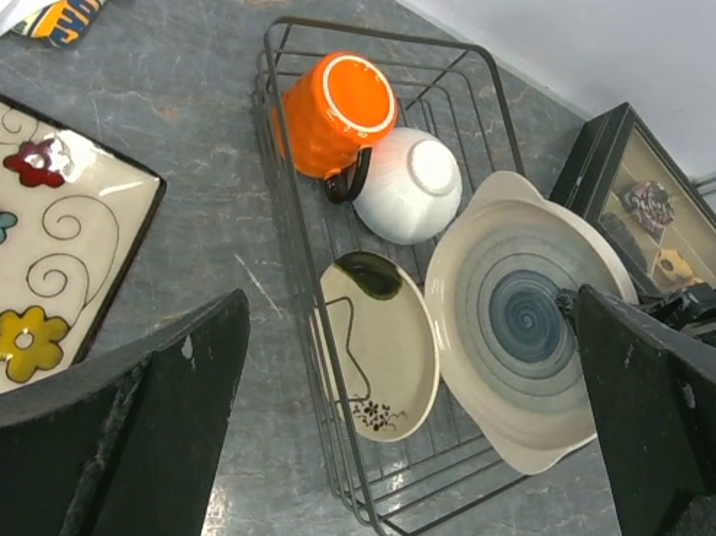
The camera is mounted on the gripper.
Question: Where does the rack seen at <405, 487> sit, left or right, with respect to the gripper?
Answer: left

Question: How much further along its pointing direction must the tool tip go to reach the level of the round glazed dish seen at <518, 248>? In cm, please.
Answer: 17.5 cm

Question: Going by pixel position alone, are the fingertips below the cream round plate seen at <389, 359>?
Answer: nope

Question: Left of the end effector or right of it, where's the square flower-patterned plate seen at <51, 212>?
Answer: left

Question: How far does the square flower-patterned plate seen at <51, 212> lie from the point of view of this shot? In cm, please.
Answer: 40.8 cm

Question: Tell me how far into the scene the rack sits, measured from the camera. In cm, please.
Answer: 52.2 cm

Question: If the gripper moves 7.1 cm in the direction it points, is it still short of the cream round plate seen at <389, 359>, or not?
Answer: yep

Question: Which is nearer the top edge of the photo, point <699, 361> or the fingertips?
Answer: the fingertips

